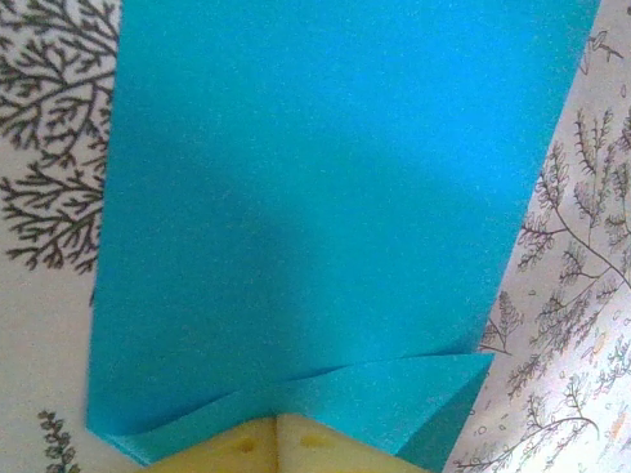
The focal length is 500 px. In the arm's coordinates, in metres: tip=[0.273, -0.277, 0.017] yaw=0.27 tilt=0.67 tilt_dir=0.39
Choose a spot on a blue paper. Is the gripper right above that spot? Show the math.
Blue paper: at (334, 115)
Spot straight below the gripper: (273, 438)
Gap right in the picture ≈ 0.012 m
Gap up in the picture ≈ 0.058 m
Picture right, in the arm's axes = (cos(yaw), sin(yaw)) = (cos(0.27), sin(0.27)) = (0.964, 0.267)
Picture up, in the arm's axes = (-sin(yaw), cos(yaw)) = (-0.267, 0.964)
Move = gap right × picture right + gap up × picture up = 0.012 × (0.964, 0.267) + 0.058 × (-0.267, 0.964) = (-0.004, 0.059) m
Target = tip + move = (0.273, -0.277) + (-0.004, 0.059) = (0.269, -0.218) m
Distance to move = √((-0.004)² + 0.059²) = 0.059 m
Lined up (within 0.02 m)? 0.059 ≥ 0.02, so no
